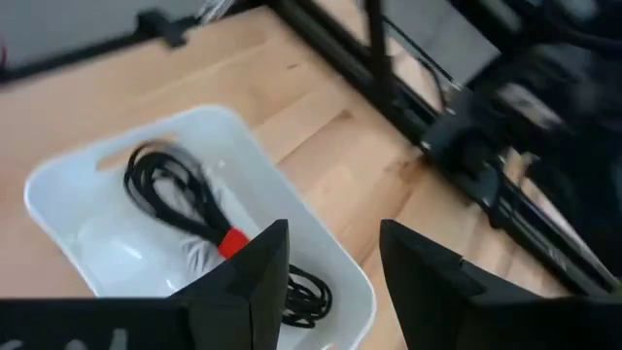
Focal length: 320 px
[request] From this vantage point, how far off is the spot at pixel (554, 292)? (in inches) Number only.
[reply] 16.4
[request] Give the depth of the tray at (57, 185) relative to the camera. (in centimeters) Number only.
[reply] 24.0
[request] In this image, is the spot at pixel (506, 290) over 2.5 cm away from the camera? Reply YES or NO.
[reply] YES
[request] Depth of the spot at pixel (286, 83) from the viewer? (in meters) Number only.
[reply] 0.398
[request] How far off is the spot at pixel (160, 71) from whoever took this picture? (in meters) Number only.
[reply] 0.329
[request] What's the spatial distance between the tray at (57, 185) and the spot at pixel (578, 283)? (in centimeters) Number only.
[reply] 60.5
